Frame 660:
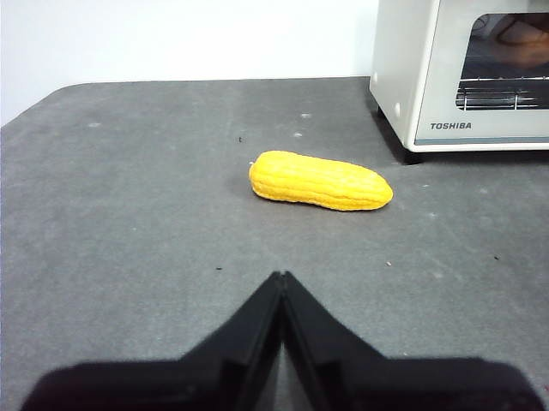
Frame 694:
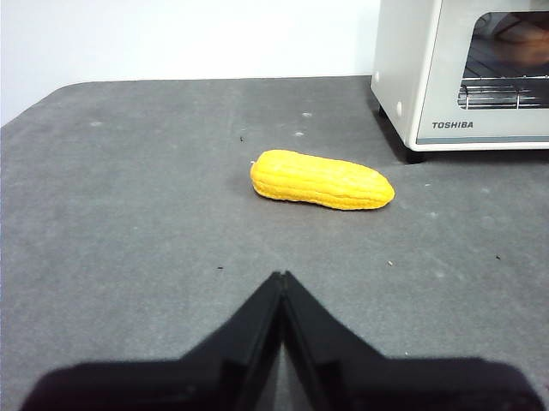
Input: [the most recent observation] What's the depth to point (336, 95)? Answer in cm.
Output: 63.7 centimetres.
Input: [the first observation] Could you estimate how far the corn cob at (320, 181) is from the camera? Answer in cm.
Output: 35.2 centimetres.
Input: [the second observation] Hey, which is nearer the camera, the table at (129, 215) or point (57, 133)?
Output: The table at (129, 215).
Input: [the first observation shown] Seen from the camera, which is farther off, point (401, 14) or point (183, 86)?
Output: Point (183, 86).
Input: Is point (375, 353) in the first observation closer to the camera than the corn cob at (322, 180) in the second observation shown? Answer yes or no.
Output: Yes.
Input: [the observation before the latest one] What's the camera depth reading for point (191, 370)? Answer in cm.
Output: 5.6 centimetres.
